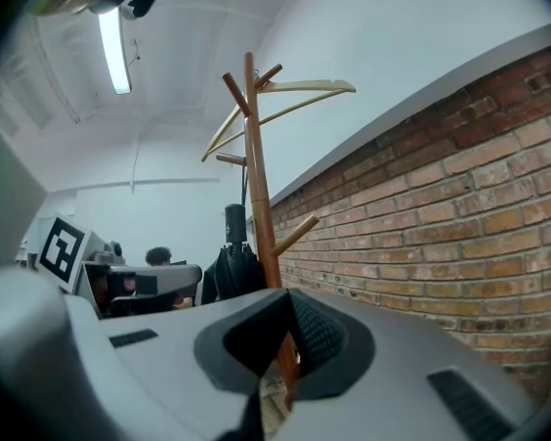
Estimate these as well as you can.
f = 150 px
- far object the umbrella located at [229, 261] vs the surface at [255, 170]: surface at [255, 170]
- distance from camera to the surface at [399, 219] (inches): 15.4
- Euclidean the umbrella located at [229, 261]–the surface at [399, 219] (inches): 19.9
- the surface at [317, 273] depth (from camera) (inches): 31.8
- direct distance the surface at [321, 260]–the surface at [255, 170] (inches): 25.9
- the surface at [225, 118] z-depth (inches): 81.7
- 3D distance between the surface at [317, 273] and the surface at [176, 164] (inches): 88.3
- distance the surface at [255, 149] to the surface at [225, 118] (inches): 98.4
